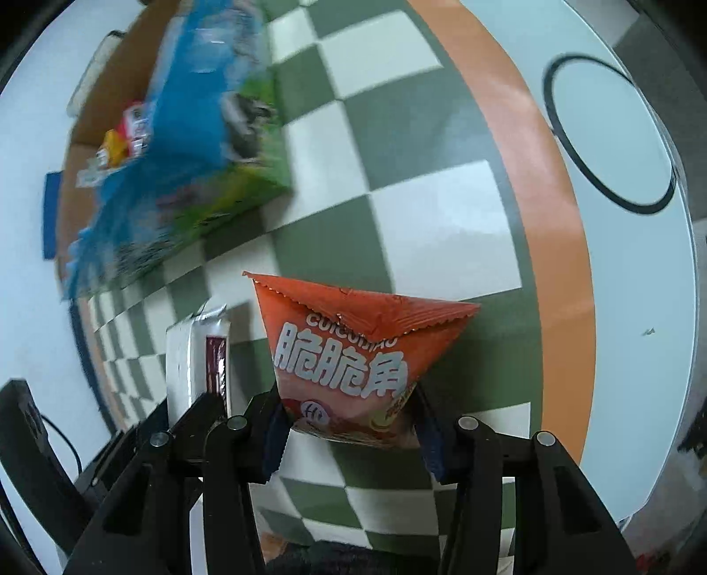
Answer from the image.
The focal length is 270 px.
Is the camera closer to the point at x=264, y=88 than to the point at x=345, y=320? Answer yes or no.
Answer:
no
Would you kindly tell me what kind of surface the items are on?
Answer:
They are on a flat surface with a green and white checkered pattern, bordered by an orange-brown band and a pale edge.
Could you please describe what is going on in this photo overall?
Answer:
A black two-fingered gripper is positioned around an orange, triangular snack bag with white Chinese lettering. The bag is over a green and white checkered surface, with a small silvery-white packet to its left. At the upper left is an open cardboard box with blue and green plastic packaging, and a black ring lies on the pale area at the right.
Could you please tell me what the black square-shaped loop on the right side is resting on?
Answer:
The black loop is actually round rather than square, and it is resting on a pale, light bluish area.
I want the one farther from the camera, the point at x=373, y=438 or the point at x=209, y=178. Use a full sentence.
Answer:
Comparing how far the point at x=373, y=438 and the point at x=209, y=178 are from the camera, the farther is the point at x=209, y=178.
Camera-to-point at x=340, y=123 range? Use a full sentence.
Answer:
The point at x=340, y=123 appears at a camera distance of 15 cm.
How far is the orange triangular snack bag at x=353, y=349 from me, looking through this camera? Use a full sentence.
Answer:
The orange triangular snack bag at x=353, y=349 appears at a camera distance of 8 cm.
